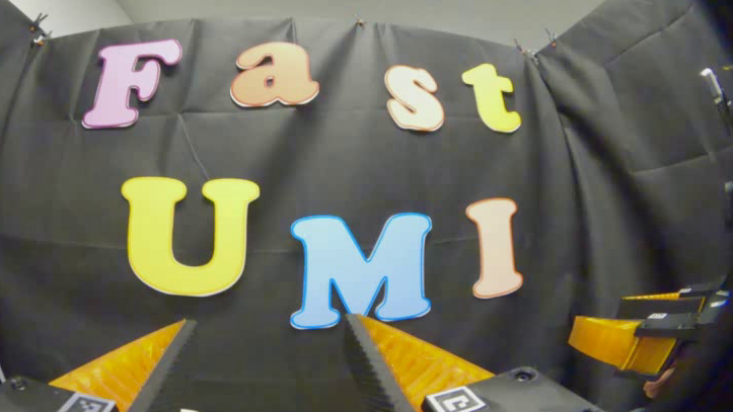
The distance from the camera to point [119, 8] comes out to 155.4 centimetres.
As the crow flies, point [65, 345] to point [367, 161] is 103.4 centimetres.
distance from point [141, 163] to point [119, 8] is roughly 228.5 centimetres
Taking depth into account, point [125, 2] and point [219, 392] are 295.9 centimetres apart.
Measured from the camera, point [141, 163] is 70.3 centimetres away.
The z-distance from the camera to point [367, 161] is 85.0 centimetres.
Between point [65, 345] and point [498, 342], the one closer to the camera is point [65, 345].
